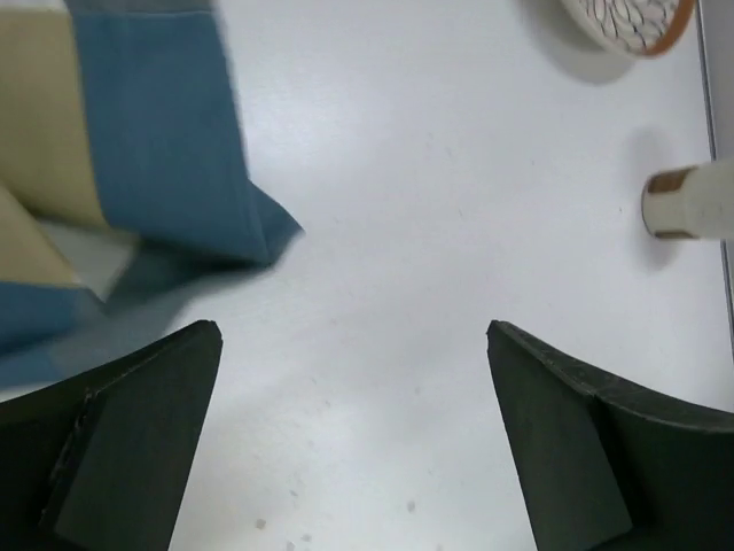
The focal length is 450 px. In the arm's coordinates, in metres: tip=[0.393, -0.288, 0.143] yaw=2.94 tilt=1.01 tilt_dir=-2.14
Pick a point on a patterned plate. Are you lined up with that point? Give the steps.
Patterned plate: pixel (635, 28)
Spot straight below the gripper: (256, 314)
Offset right in the image ≈ 0.343 m
Offset up in the image ≈ 0.253 m
Image right, in the arm's axes = (cos(yaw), sin(yaw)) = (cos(2.94), sin(2.94)) = (-0.980, 0.200)
Image up, in the arm's axes = (-sin(yaw), cos(yaw)) = (-0.200, -0.980)
Move = offset right * image right + offset up * image up = 0.343 * (-0.980, 0.200) + 0.253 * (-0.200, -0.980) = (-0.387, -0.179) m
Target = tip + move = (0.393, -0.288) + (-0.387, -0.179) = (0.006, -0.467) m
Length of the move = sqrt((-0.387)^2 + (-0.179)^2) = 0.426 m
Lined up (within 0.02 m)? 0.426 >= 0.02, so no
